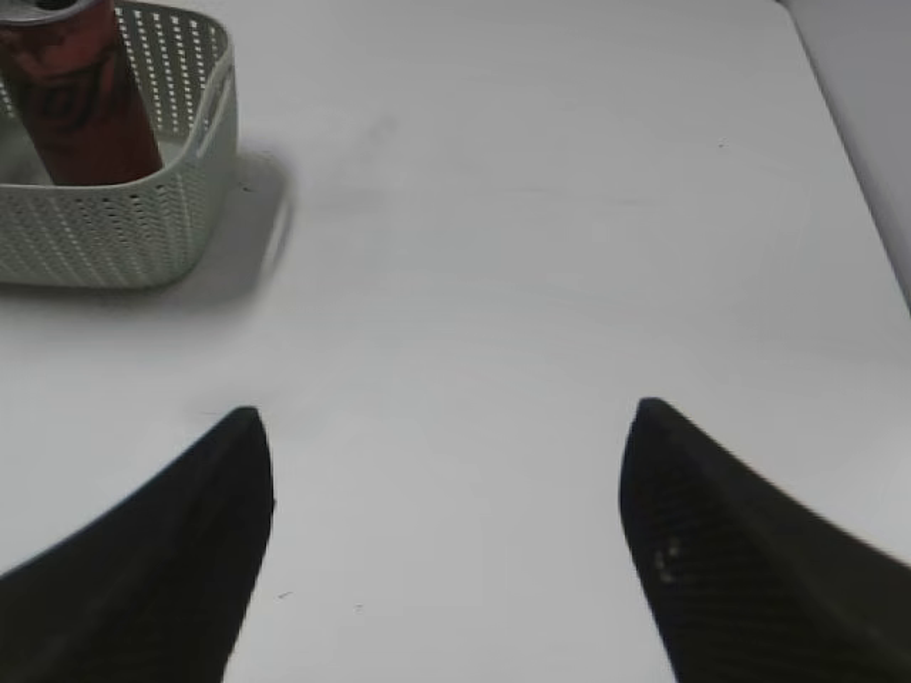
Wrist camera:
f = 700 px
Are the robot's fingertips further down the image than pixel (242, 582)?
no
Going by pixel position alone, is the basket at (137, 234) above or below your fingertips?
above
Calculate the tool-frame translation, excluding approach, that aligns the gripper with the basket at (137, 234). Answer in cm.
left by 14.7 cm; down by 3.1 cm
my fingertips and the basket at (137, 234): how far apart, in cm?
~27.3 cm
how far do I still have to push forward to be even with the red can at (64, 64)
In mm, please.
~230 mm
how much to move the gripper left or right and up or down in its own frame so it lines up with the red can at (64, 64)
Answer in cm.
left by 16.4 cm; up by 4.6 cm
